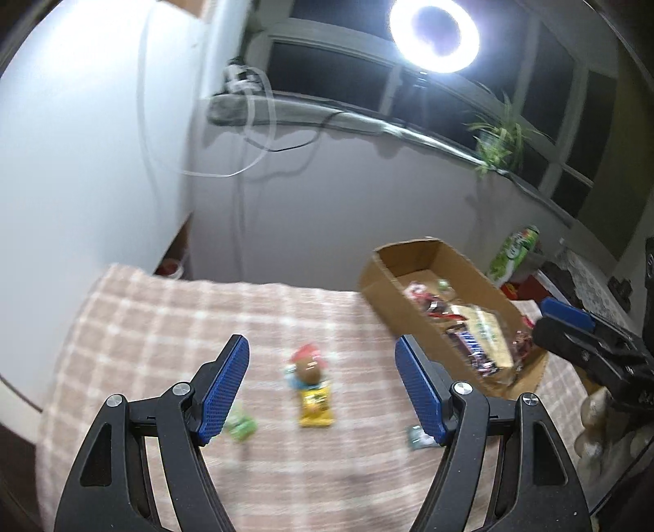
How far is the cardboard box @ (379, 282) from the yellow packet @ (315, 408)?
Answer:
Straight line: 159 millimeters.
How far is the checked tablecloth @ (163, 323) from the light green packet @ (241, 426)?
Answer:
Straight line: 135 millimeters.
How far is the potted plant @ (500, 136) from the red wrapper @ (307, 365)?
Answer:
Straight line: 778 millimeters.
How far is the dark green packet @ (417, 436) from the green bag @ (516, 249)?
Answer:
Straight line: 890 millimeters.
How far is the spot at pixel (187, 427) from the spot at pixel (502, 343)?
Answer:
Straight line: 340 millimeters.
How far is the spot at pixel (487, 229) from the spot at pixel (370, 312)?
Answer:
Straight line: 727 millimeters.
